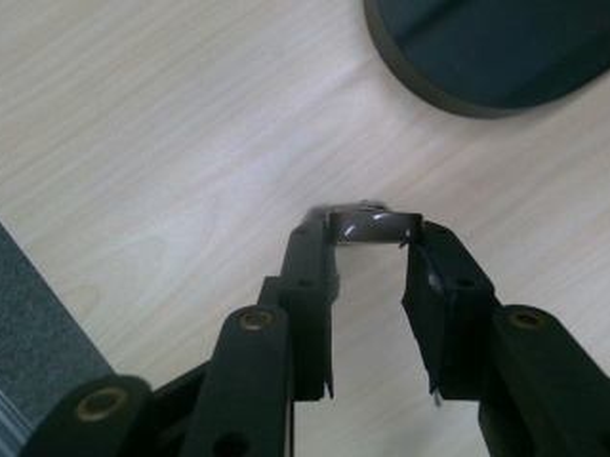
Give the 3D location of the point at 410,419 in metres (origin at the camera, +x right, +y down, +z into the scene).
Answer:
(0.066, 0.119, 0.253)

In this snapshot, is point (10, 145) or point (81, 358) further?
point (81, 358)

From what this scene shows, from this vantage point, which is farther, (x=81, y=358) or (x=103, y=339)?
(x=81, y=358)

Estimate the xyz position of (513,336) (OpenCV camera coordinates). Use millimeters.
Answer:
(34, 18, 66)

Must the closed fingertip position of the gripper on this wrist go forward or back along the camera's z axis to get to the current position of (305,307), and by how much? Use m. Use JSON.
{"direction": "back", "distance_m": 0.034}

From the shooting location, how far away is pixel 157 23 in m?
0.243

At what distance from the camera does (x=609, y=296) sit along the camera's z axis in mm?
246

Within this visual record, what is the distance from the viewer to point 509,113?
22.2 centimetres

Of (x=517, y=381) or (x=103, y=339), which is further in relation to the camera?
(x=103, y=339)

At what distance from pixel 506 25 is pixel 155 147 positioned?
0.220 m

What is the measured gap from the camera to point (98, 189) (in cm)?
24.9

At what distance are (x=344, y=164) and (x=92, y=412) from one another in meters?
0.206

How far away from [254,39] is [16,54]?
136mm

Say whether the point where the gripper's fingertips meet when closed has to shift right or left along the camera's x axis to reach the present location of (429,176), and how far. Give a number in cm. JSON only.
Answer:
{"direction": "right", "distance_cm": 5.9}

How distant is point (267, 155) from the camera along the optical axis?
246mm

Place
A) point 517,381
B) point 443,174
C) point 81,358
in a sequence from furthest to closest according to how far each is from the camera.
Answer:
point 81,358 → point 443,174 → point 517,381

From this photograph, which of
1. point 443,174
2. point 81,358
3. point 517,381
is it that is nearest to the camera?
point 517,381

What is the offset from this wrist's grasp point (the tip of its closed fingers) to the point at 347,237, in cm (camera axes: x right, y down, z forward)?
(-0.4, -0.5, 0.8)

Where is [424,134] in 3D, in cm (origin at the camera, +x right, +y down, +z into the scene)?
(7.1, -5.6, 24.3)

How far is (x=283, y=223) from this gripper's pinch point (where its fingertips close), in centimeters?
13.9

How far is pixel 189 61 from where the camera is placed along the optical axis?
24.4cm

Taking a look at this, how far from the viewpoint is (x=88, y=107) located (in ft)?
0.808

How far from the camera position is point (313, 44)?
242mm

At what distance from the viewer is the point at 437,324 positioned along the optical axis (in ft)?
0.267

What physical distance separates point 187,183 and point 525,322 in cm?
21.2

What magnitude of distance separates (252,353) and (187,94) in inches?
8.40

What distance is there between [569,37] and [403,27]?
10.1 centimetres
